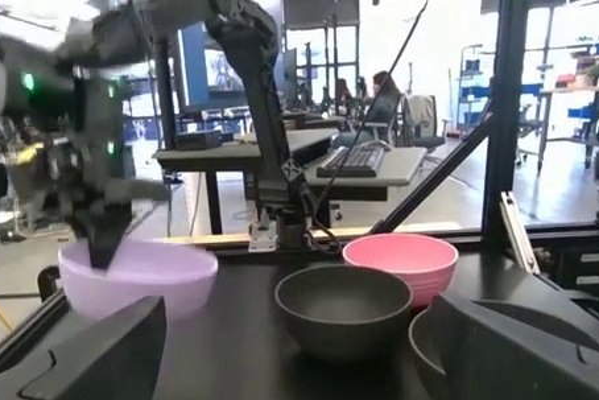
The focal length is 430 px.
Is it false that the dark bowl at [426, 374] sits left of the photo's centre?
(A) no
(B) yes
B
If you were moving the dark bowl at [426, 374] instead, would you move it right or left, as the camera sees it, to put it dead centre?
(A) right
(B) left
B
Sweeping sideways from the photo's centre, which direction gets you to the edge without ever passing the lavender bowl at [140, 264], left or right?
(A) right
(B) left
A
